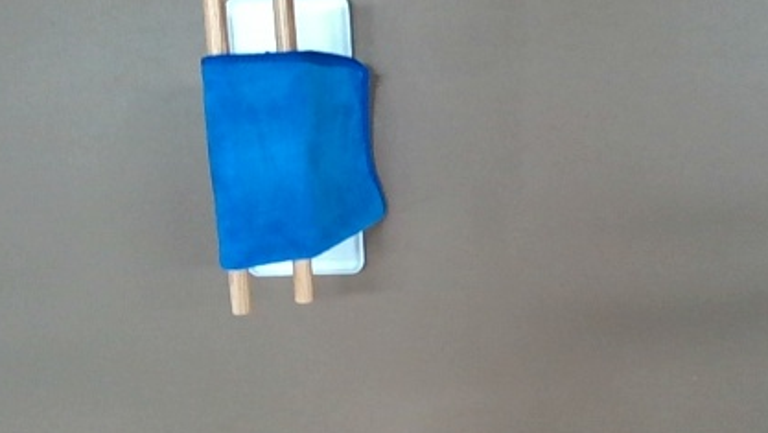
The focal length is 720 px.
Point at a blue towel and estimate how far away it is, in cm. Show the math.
Pixel: (297, 187)
Edge pixels: (283, 54), (305, 259)
Size in the image = √((305 - 283)² + (259 - 54)²) = 206 px
Physical size ≈ 15.0 cm
Depth = focal length · physical size / size in the image = 720 · 15.0 / 206 = 52.4 cm
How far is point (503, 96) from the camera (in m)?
0.621
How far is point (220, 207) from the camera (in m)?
0.511
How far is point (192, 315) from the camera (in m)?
0.667
